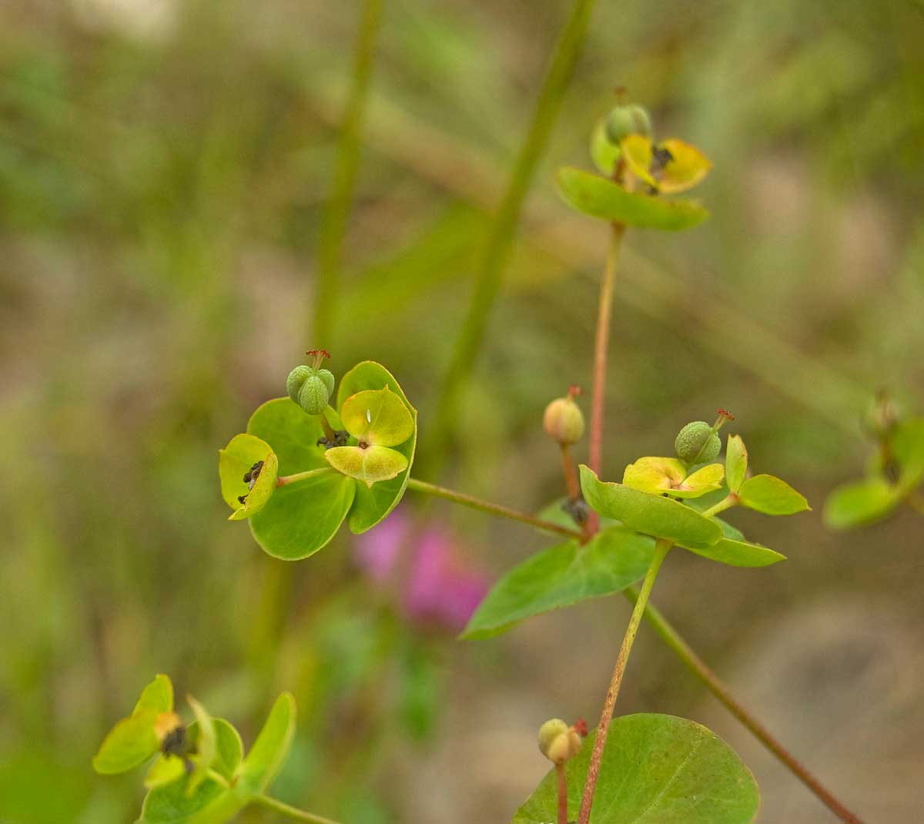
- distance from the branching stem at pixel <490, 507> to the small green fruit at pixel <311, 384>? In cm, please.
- 1.8 cm.
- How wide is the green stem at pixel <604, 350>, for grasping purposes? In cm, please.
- 0.1 cm.
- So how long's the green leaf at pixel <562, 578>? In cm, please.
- 1.7 cm.
